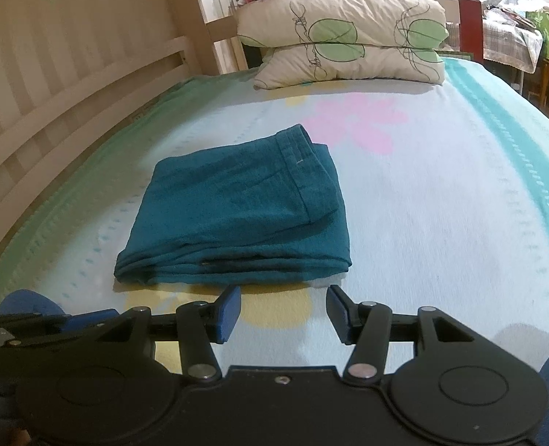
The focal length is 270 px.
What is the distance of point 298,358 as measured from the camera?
205mm

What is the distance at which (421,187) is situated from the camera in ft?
1.024

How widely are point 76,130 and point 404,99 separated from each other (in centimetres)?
87.2

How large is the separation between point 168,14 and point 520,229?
4.475 feet

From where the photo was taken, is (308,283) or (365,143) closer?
(308,283)

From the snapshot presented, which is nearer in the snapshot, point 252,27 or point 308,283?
point 308,283

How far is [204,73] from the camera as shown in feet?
3.741

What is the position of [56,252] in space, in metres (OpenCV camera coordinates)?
(-0.430, 0.053, 0.411)

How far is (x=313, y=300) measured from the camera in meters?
0.240

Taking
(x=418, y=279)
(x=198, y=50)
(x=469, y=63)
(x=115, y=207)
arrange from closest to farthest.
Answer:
(x=418, y=279), (x=115, y=207), (x=469, y=63), (x=198, y=50)

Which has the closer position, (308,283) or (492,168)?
(308,283)

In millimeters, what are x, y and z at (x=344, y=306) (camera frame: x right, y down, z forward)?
(27, 33, 102)

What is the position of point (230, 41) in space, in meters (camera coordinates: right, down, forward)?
(-0.209, -0.842, 1.060)

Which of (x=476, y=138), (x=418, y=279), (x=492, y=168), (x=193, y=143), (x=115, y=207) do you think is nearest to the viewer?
(x=418, y=279)

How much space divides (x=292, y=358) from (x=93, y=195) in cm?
56.6

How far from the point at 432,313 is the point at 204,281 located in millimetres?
232

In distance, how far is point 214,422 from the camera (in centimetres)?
4.1

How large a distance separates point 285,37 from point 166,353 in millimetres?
709

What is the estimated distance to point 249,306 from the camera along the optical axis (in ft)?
0.822

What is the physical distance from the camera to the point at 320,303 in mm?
237

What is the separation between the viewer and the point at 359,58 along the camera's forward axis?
0.572 metres

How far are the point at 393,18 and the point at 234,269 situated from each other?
63.7cm

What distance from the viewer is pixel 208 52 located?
3.454 feet
